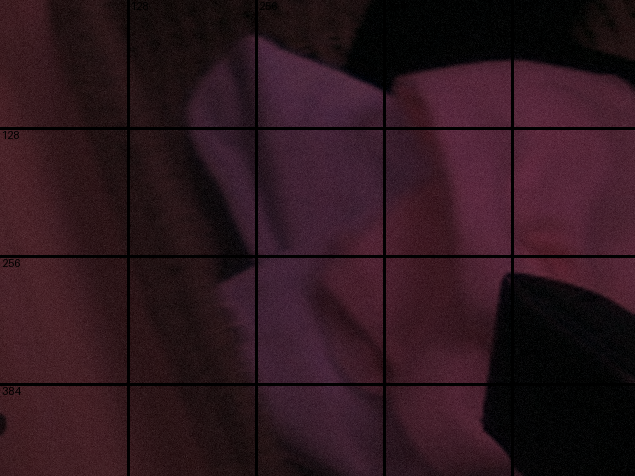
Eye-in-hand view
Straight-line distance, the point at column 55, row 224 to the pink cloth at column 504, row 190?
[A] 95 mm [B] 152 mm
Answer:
B
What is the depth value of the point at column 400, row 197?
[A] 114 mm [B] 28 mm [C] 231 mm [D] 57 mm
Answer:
C
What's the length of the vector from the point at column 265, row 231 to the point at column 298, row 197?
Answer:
16 mm.
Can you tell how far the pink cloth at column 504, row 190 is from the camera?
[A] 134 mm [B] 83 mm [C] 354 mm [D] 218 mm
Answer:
D
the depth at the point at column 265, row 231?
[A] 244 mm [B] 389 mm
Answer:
A
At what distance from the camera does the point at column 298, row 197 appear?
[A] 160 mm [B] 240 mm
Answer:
B
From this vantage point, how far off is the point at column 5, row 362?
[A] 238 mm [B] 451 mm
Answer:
A
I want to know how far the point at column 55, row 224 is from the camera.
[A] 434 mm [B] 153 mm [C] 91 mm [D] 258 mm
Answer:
D
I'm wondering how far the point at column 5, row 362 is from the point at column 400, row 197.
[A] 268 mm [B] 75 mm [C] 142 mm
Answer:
C
